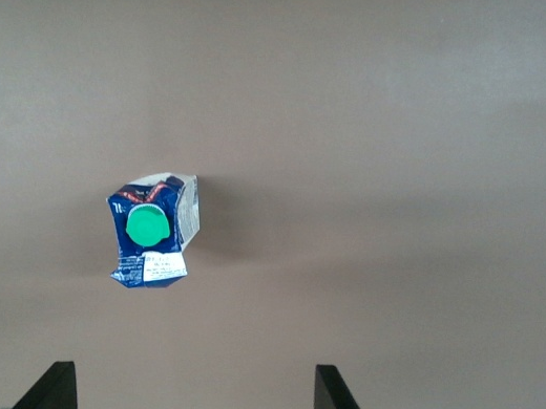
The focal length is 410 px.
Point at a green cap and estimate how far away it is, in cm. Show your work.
Location: (147, 225)
Edge pixels: (137, 205), (156, 244)
Apparent size = √((156 - 137)² + (244 - 205)²) = 43 px
Physical size ≈ 3.4 cm
Depth = focal length × physical size / apparent size = 410 × 3.4 / 43 = 32.4 cm
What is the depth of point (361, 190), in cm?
51.4
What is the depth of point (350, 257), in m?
0.533
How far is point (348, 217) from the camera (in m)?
0.522
